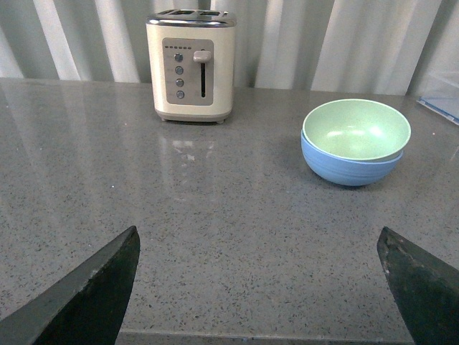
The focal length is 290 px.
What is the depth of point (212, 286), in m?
0.256
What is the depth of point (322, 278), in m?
0.267
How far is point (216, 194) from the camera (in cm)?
37.0
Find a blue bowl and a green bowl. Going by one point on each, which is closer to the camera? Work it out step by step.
Blue bowl: pixel (343, 172), depth ≈ 35.4 cm
Green bowl: pixel (356, 129), depth ≈ 43.5 cm
Depths: 35.4 < 43.5
Answer: blue bowl
